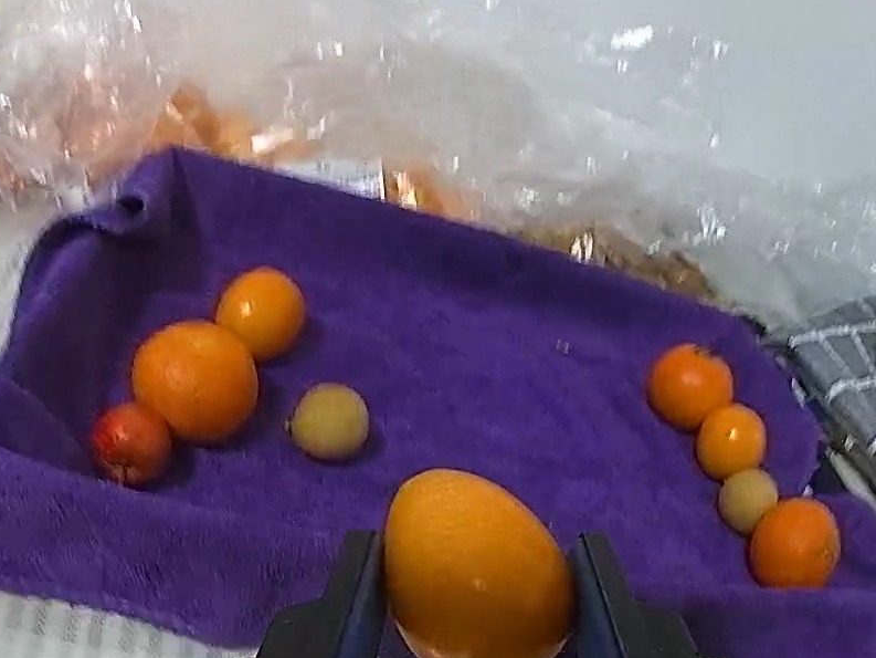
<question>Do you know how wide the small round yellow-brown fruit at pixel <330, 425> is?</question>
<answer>24 mm</answer>
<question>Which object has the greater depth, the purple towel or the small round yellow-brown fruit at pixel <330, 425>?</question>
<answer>The purple towel</answer>
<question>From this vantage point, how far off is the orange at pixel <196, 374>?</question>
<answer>190 mm</answer>
